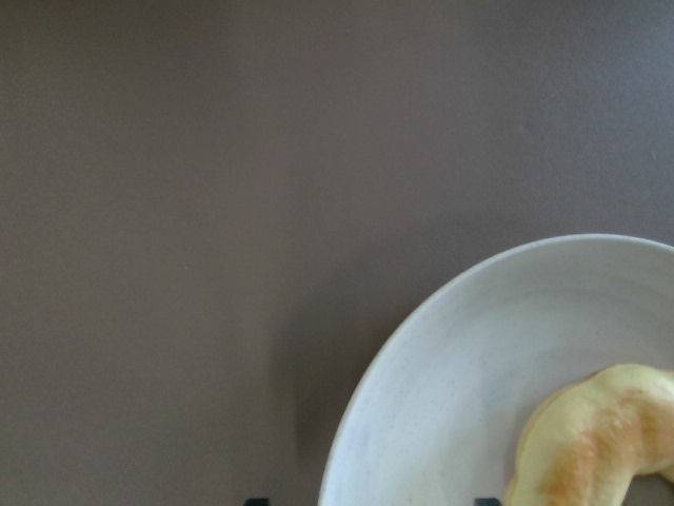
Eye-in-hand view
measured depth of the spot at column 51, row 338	16 centimeters
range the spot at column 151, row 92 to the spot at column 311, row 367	11 centimeters
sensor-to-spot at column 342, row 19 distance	19 centimeters
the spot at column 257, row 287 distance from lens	17 centimeters
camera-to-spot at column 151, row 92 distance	17 centimeters
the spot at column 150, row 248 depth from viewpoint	17 centimeters
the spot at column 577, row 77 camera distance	20 centimeters
